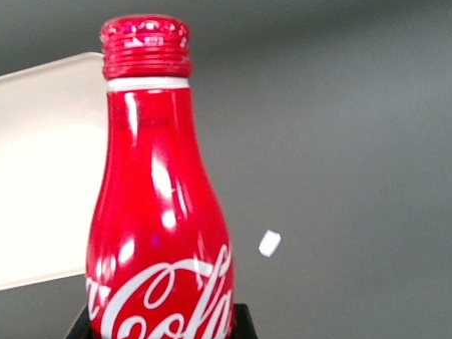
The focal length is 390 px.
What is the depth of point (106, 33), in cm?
10.9
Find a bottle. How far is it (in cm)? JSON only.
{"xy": [159, 279], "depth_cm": 10.5}
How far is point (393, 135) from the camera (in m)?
0.464
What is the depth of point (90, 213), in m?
0.503
